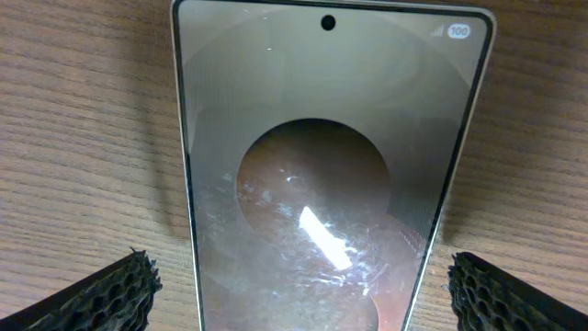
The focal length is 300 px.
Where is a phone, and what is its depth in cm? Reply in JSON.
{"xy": [329, 86], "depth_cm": 7.9}
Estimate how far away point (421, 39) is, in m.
0.07
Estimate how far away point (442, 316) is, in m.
0.12
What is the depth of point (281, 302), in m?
0.11
